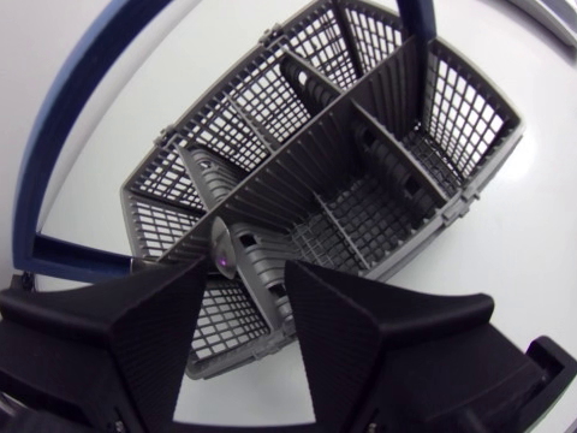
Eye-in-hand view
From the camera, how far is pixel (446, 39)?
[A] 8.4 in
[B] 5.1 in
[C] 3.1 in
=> A
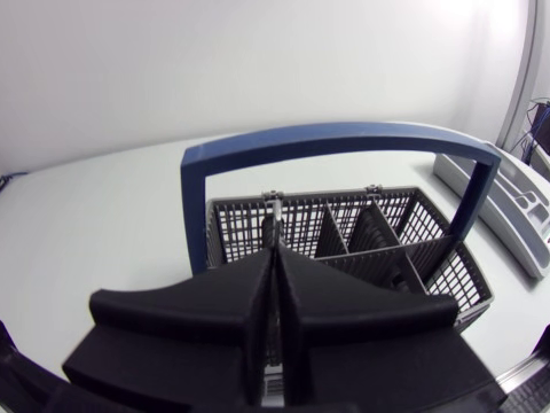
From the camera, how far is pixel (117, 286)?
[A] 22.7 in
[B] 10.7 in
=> B
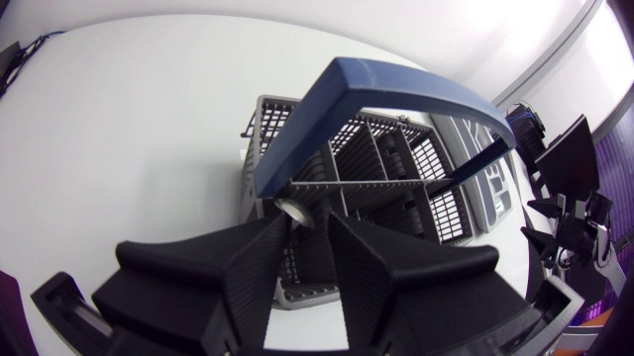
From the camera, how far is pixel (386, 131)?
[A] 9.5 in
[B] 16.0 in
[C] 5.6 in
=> A
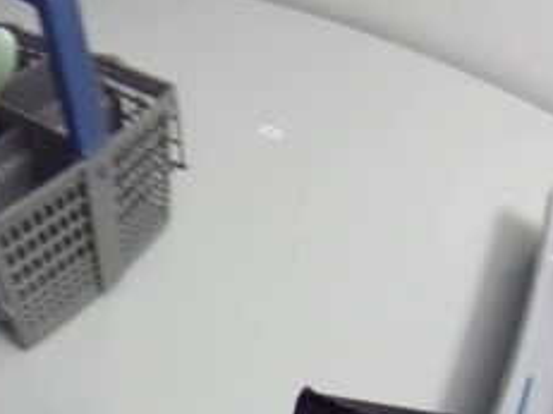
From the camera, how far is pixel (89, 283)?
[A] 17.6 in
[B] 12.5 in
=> B
